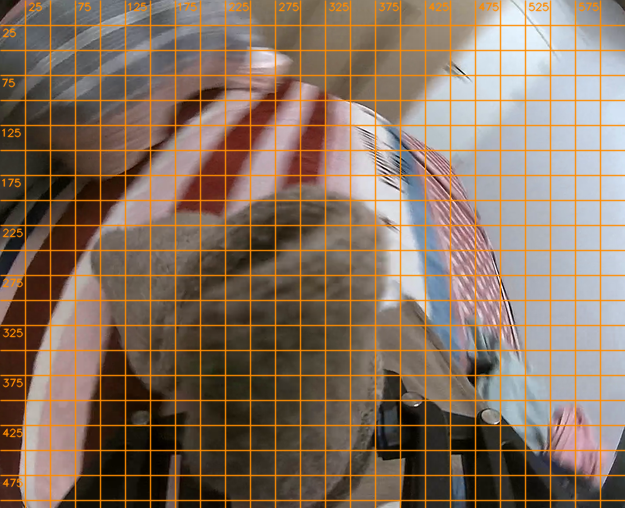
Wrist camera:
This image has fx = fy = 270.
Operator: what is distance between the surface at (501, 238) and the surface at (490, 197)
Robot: 0.40 metres
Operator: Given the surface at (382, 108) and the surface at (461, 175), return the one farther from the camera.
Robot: the surface at (461, 175)
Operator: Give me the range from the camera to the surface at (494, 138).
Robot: 1.94 metres
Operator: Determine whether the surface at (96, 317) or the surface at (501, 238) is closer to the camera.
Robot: the surface at (96, 317)
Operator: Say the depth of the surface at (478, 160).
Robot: 2.08 metres
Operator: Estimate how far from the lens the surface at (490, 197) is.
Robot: 1.89 metres
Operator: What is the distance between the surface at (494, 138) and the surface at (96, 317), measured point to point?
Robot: 2.80 metres
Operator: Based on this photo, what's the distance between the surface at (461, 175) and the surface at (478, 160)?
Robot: 0.24 metres
